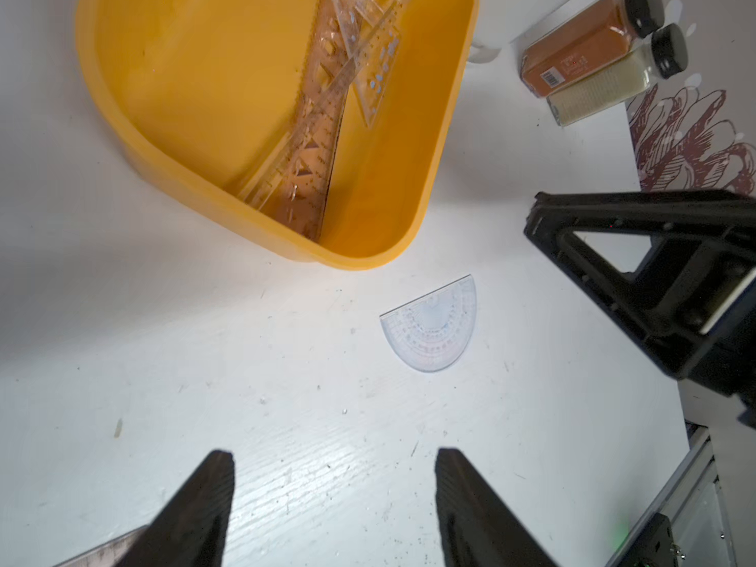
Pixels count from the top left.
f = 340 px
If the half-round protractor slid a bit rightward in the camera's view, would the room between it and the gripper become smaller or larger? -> larger
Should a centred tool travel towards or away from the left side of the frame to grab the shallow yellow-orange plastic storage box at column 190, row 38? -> towards
